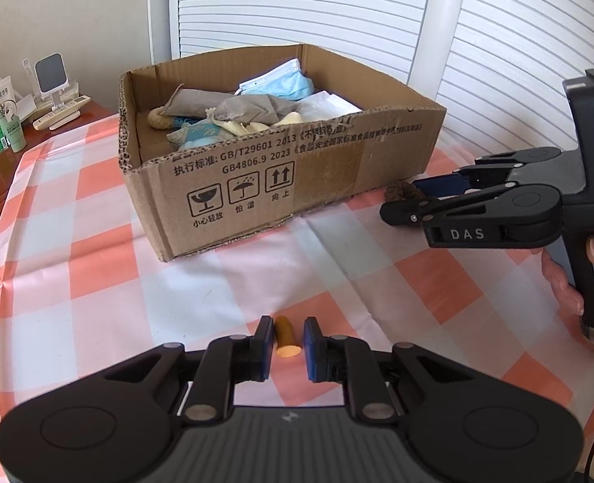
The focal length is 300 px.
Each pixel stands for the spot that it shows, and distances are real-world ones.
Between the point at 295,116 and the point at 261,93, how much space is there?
0.106m

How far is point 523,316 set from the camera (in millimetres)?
185

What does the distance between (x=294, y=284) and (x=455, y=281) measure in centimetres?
12.2

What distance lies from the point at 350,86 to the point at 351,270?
24.4 centimetres

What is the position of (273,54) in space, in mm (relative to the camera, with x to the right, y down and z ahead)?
(-30, -256, 357)

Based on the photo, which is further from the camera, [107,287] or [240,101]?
[240,101]

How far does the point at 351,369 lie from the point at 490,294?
18.0 cm

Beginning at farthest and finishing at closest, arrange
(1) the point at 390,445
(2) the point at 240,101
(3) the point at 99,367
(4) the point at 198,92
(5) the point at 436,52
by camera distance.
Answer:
(5) the point at 436,52 → (4) the point at 198,92 → (2) the point at 240,101 → (3) the point at 99,367 → (1) the point at 390,445

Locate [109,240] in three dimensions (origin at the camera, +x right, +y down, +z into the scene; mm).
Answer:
(-144, -2, 200)

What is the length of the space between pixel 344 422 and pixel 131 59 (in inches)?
40.60

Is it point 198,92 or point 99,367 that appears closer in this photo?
point 99,367

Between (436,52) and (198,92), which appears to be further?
(436,52)

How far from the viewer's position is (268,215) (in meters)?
0.209

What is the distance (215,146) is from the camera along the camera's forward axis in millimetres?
148

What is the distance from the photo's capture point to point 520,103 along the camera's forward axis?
31.7 centimetres

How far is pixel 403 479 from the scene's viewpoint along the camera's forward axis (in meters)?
0.038

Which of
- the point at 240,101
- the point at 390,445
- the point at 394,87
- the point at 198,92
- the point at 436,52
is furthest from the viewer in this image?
the point at 436,52

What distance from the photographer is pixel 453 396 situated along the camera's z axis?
6.0 centimetres

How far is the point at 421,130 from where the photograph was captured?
228mm

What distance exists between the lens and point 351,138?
0.195 m

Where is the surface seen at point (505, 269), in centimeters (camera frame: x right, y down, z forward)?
(18.1, 2.3, 21.6)

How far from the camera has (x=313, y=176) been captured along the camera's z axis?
204 mm

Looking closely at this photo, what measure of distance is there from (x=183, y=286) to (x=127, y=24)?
91.0cm
